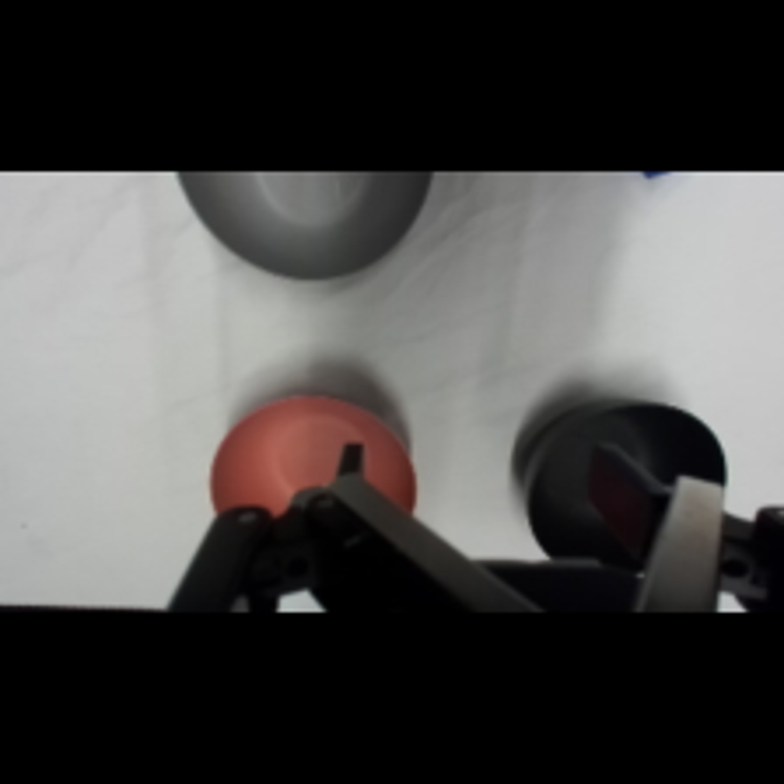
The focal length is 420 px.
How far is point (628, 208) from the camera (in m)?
0.355
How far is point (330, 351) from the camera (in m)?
0.384
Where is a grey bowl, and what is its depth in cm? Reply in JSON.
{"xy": [292, 225], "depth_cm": 34.1}
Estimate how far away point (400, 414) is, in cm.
40.7
